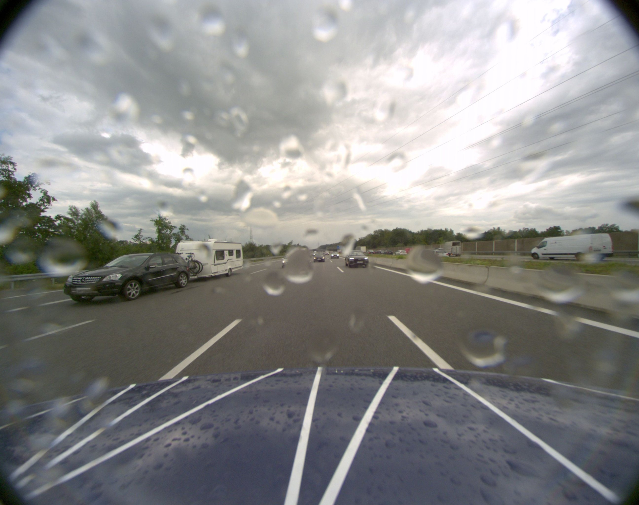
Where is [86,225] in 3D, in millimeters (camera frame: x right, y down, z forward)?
(-20159, -2519, 19300)

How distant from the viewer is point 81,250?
63.7ft

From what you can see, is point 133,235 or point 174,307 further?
point 133,235

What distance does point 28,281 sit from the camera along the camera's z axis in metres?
15.0

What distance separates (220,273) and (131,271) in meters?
6.17

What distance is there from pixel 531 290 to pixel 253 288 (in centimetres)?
1057

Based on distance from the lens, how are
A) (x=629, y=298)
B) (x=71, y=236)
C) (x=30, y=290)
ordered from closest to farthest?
(x=629, y=298) < (x=30, y=290) < (x=71, y=236)

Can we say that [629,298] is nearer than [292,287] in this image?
Yes

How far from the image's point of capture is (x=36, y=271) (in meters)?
15.7

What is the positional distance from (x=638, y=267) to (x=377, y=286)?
8406mm

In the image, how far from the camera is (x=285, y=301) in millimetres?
7750

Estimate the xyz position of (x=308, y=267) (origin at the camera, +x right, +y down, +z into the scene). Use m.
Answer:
(-1.30, 1.35, 23.32)

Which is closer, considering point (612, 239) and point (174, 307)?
point (174, 307)

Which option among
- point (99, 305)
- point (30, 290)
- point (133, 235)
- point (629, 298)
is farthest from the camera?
point (133, 235)

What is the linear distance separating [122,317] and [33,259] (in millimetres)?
19609

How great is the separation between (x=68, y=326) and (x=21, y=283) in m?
15.5

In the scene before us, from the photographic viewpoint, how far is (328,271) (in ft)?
61.0

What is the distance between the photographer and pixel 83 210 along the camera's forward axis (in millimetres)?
19369

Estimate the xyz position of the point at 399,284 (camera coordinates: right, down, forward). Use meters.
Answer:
(3.78, 1.41, 10.78)

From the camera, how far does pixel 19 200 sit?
21.3m

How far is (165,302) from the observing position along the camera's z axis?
8.23 metres

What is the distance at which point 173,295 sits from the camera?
384 inches

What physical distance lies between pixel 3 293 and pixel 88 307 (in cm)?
950
